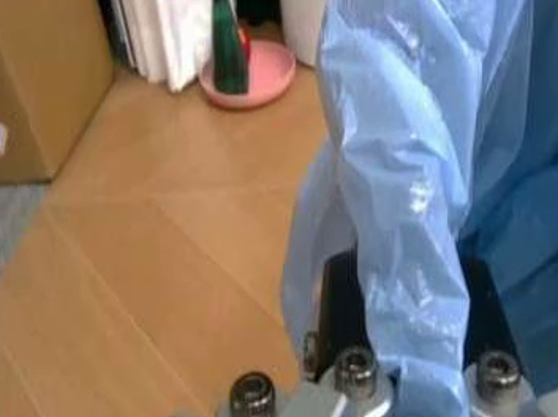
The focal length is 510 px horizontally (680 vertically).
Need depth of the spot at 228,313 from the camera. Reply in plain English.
Maybe 74.2 cm.
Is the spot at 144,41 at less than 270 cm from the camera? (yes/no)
yes
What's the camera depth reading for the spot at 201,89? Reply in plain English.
Depth: 118.1 cm.
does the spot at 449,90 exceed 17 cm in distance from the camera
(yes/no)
no
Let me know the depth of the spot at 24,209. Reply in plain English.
Somewhere near 97.2 cm.
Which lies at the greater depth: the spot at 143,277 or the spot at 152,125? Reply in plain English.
The farther one is the spot at 152,125.
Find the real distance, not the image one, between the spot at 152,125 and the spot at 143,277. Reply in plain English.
Roughly 35.7 cm in a straight line.
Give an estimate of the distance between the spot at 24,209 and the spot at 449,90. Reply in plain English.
They're about 99.2 cm apart.
